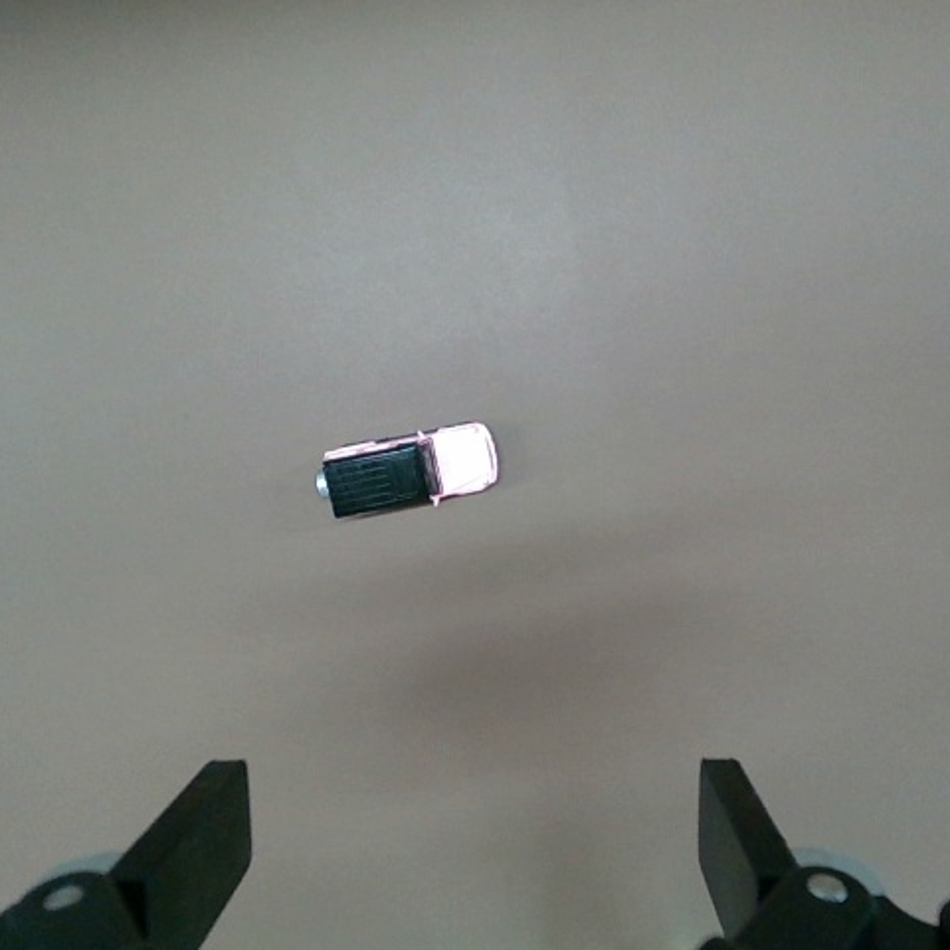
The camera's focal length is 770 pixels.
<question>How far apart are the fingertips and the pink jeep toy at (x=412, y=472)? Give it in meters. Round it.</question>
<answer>0.41 meters.</answer>
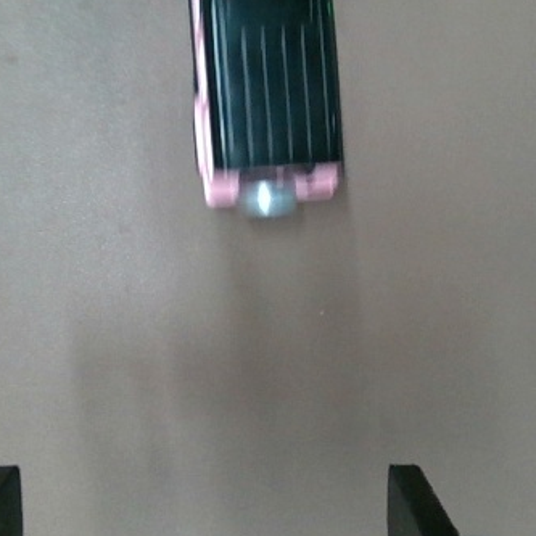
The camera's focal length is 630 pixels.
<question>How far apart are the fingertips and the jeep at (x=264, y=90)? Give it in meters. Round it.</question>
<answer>0.12 meters.</answer>
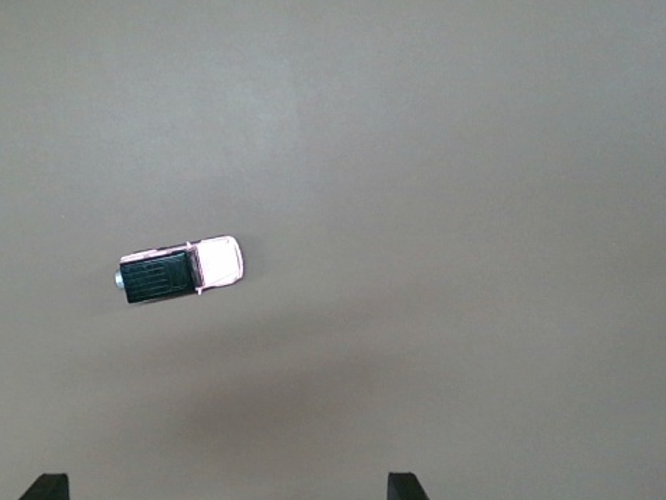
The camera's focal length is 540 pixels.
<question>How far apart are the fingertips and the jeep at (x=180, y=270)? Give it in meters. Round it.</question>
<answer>0.41 meters.</answer>
